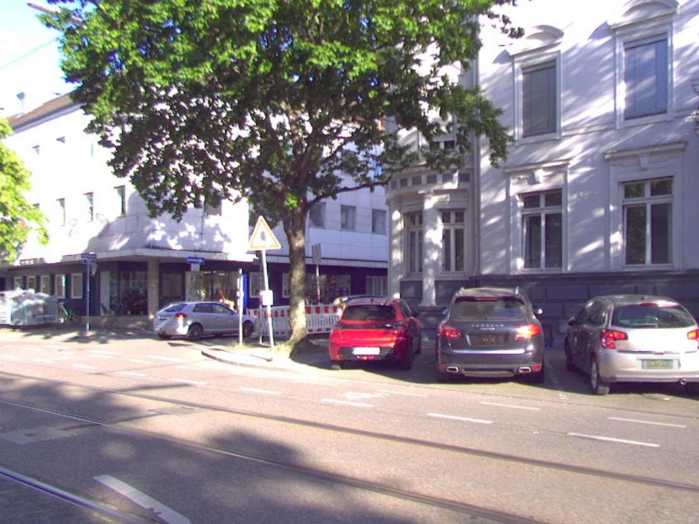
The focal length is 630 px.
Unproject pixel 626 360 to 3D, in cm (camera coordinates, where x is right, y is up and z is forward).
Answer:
(414, -143, 902)

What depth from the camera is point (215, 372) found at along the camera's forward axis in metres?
15.0

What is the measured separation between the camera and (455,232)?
19.5 metres

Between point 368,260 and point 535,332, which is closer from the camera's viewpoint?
point 535,332

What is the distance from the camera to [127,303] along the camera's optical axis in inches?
1317

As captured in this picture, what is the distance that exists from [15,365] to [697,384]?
1608cm

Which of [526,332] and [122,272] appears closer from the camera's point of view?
[526,332]

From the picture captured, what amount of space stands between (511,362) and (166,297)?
26.7 metres

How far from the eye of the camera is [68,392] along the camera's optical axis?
1144 cm

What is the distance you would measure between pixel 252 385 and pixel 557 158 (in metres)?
9.91

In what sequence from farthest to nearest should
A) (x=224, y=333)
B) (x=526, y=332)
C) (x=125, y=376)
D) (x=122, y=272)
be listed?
(x=122, y=272)
(x=224, y=333)
(x=125, y=376)
(x=526, y=332)

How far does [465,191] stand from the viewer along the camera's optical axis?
19031mm

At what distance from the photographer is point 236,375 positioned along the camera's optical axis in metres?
14.5

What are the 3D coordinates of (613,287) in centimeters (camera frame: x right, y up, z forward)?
(665, -62, 1524)

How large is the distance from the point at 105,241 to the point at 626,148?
25.3 metres

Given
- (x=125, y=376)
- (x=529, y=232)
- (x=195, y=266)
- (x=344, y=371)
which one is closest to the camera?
(x=344, y=371)

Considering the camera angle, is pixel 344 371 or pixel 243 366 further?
pixel 243 366

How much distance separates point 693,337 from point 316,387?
22.1ft

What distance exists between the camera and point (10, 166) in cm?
3211

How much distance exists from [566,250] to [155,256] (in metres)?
19.8

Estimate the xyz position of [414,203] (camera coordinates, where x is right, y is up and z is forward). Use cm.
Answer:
(210, 180, 2005)

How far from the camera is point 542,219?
1686 cm

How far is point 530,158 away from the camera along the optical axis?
1704 cm
